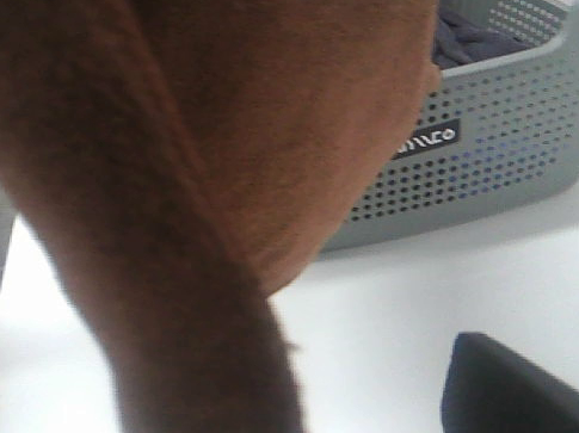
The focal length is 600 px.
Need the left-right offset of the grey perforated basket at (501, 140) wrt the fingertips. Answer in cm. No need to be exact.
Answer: I'd say 22 centimeters to the right.
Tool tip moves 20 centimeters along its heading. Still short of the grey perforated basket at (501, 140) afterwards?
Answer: Yes.
